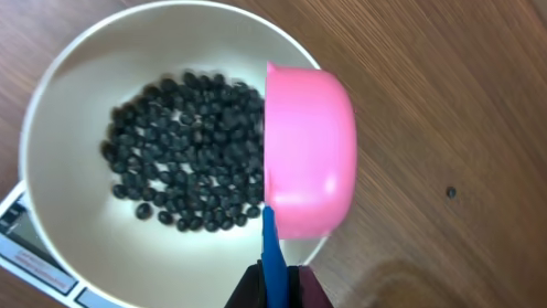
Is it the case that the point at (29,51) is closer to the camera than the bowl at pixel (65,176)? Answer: No
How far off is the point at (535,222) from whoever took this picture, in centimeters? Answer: From where the picture was taken, the point at (535,222) is about 38.2 centimeters away.
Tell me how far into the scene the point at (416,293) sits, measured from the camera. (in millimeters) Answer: In camera coordinates, the point at (416,293) has a depth of 354 millimeters.
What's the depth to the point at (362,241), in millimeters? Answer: Looking through the camera, the point at (362,241) is about 333 millimeters away.
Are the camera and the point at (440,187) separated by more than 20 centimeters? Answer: Yes
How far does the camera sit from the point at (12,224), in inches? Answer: Seen from the camera, the point at (12,224) lies at a depth of 9.7 inches.
